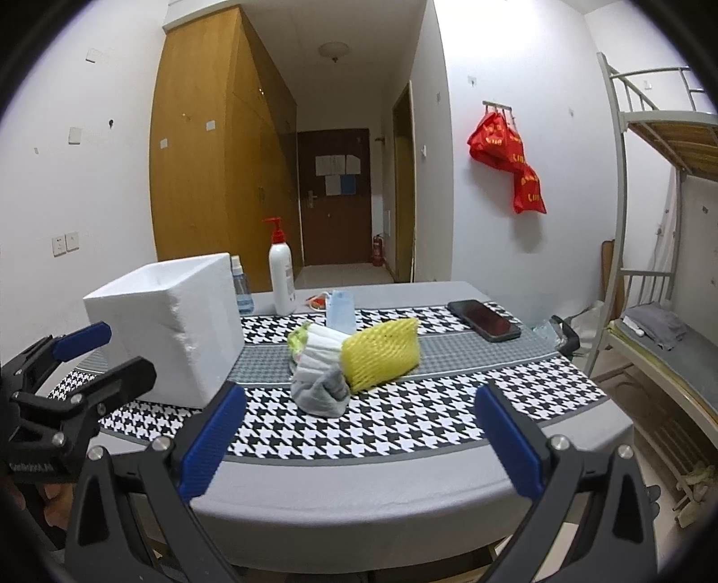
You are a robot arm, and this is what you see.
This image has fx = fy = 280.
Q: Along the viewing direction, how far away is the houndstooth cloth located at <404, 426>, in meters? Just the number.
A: 0.268
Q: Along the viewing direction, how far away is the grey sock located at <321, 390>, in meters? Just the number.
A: 0.282
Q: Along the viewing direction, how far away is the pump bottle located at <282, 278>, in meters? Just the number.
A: 0.523
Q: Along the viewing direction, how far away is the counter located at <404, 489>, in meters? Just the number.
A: 0.196
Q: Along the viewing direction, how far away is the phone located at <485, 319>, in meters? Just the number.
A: 0.471
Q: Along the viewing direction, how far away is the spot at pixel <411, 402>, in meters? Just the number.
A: 0.305
